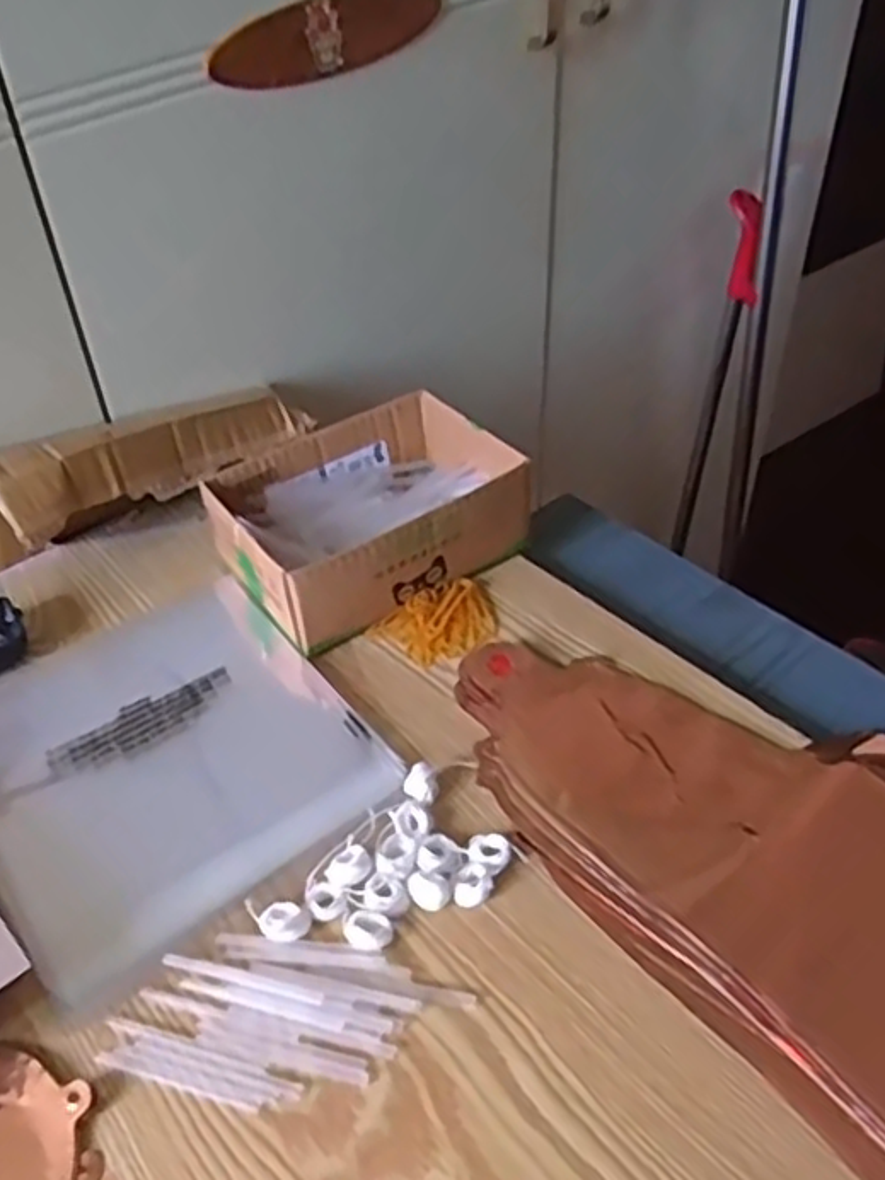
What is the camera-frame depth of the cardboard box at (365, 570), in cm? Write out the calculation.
Edges: (245, 590), (521, 452)
Actual size across the line of sight ≈ 21.0 cm
Size in the image = √((521 − 245)² + (590 − 452)²) = 309 px
Focal length ≈ 970 px
Distance = focal length × actual size / size in the image = 970 × 21.0 / 309 = 65.9 cm
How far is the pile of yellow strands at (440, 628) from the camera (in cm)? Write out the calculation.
Edges: (371, 637), (478, 578)
Actual size across the line of sight ≈ 7.7 cm
Size in the image = √((478 − 371)² + (637 − 578)²) = 122 px
Distance = focal length × actual size / size in the image = 970 × 7.7 / 122 = 61.2 cm
